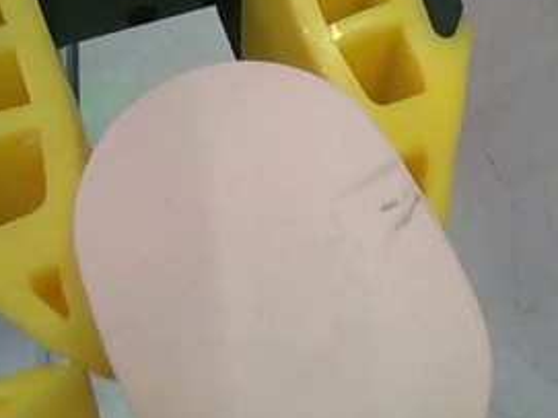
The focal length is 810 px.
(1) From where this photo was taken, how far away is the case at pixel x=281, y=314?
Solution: 9.0 cm
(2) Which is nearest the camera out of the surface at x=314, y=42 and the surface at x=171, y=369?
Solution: the surface at x=171, y=369
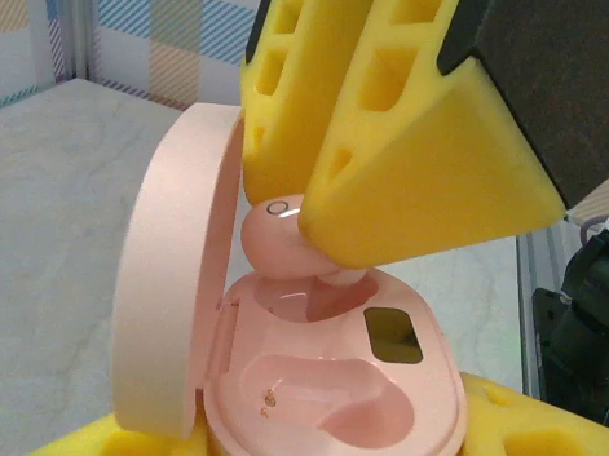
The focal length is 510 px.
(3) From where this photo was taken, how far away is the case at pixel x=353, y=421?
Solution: 7.4 cm
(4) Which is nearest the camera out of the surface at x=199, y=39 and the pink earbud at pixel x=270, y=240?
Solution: the pink earbud at pixel x=270, y=240
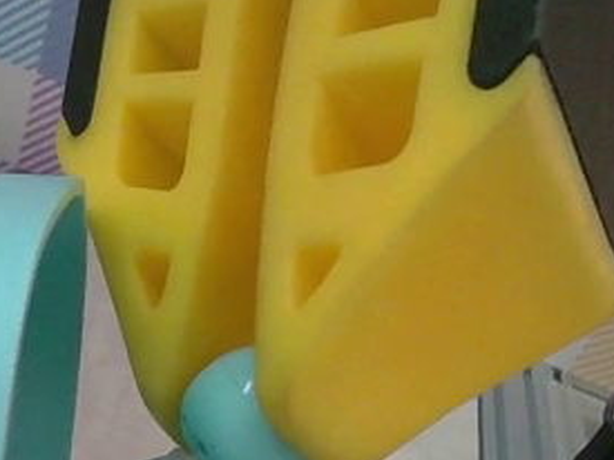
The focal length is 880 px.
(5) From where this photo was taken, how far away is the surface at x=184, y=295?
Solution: 8.6 cm
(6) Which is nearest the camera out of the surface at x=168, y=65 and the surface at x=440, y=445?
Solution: the surface at x=168, y=65
